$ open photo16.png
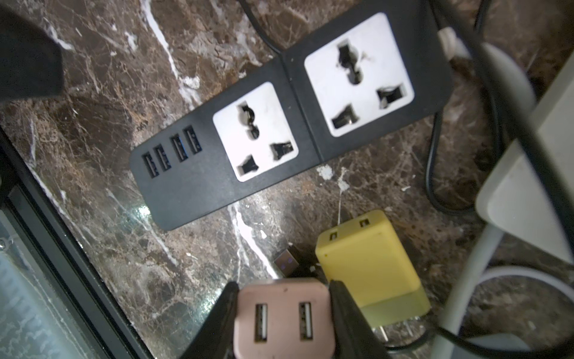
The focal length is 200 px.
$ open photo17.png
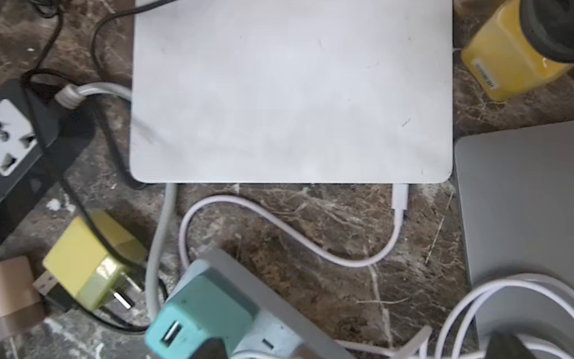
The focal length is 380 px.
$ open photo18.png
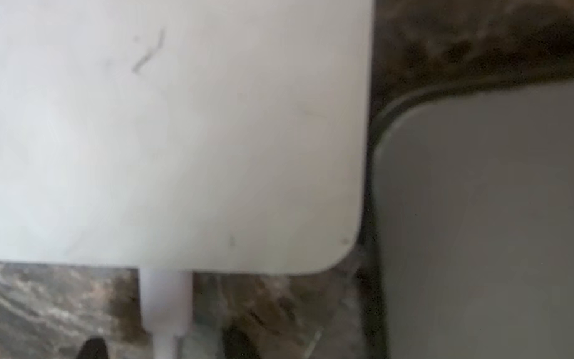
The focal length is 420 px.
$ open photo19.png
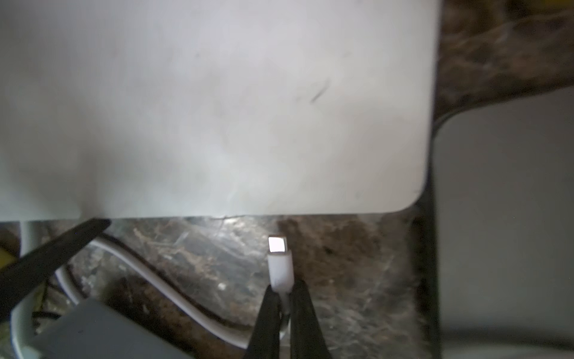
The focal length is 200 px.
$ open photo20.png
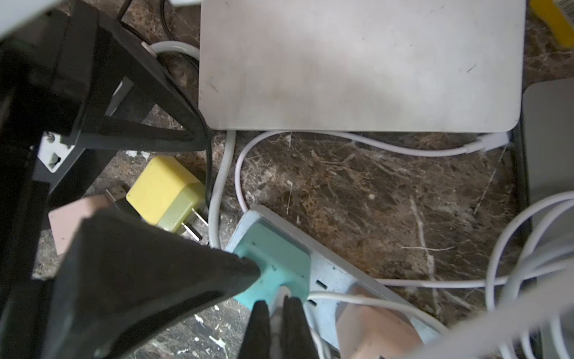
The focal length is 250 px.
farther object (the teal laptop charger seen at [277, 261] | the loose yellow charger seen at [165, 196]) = The loose yellow charger
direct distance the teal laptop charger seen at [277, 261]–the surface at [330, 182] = 9 cm
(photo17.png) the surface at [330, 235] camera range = 27 cm
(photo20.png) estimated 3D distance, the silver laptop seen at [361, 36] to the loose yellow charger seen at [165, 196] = 17 cm
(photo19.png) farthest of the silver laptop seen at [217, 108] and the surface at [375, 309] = The surface at [375, 309]
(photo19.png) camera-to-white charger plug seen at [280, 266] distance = 9 cm
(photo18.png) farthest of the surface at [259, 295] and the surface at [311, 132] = The surface at [259, 295]
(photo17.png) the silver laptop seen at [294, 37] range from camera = 25 cm
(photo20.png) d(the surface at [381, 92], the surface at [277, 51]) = 8 cm
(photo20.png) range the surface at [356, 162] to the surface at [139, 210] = 16 cm
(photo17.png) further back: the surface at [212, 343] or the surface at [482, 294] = The surface at [482, 294]
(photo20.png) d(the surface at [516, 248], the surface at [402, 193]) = 8 cm
